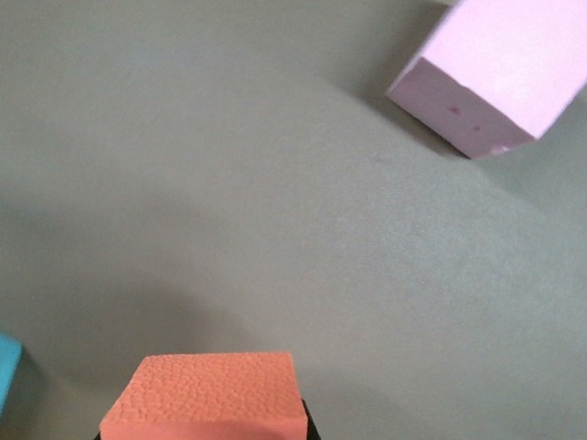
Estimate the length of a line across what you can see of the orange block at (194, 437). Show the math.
Physical span ≈ 5.7 cm
Opposite edges: (101, 437), (305, 437)
Span in the image = 305 - 101 = 204 px
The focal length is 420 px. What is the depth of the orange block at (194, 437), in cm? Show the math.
Distance from the camera = focal length × physical span / span in the image = 420 × 5.7 / 204 = 11.7 cm
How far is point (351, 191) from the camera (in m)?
0.246
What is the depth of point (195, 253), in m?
0.256
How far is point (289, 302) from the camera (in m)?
0.255
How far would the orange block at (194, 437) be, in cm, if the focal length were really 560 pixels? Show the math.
Distance from the camera = focal length × physical span / span in the image = 560 × 5.7 / 204 = 15.6 cm
